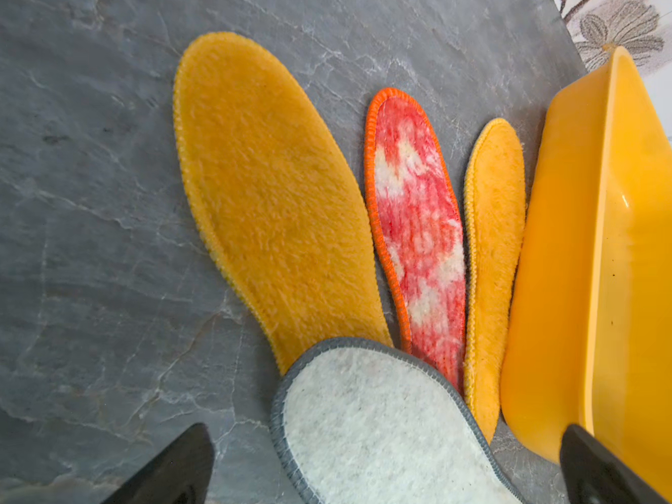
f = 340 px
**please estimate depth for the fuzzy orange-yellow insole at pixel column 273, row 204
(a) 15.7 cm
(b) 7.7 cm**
a

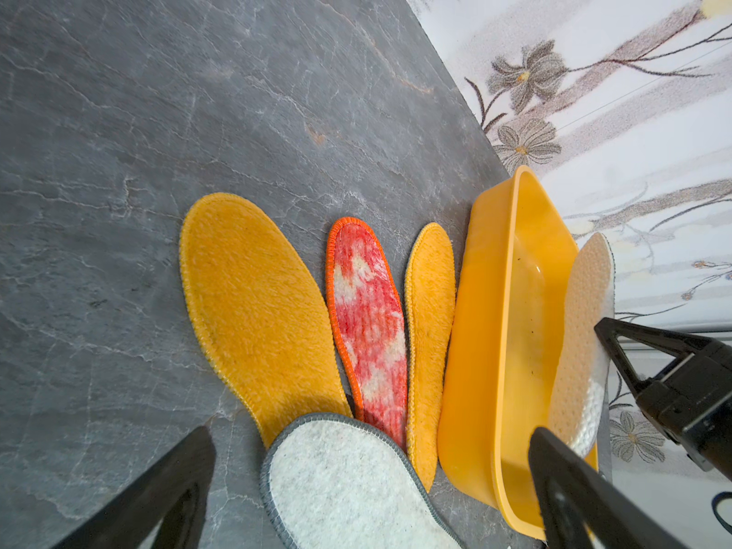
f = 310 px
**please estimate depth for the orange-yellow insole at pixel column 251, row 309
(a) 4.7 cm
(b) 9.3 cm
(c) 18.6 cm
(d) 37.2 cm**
c

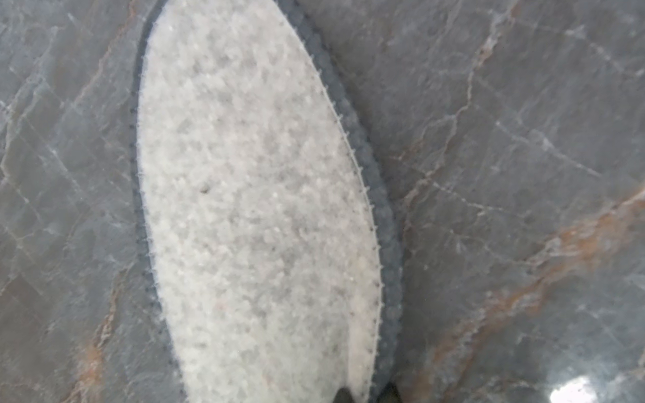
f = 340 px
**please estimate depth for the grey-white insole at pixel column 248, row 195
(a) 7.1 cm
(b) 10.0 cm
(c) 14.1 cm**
b

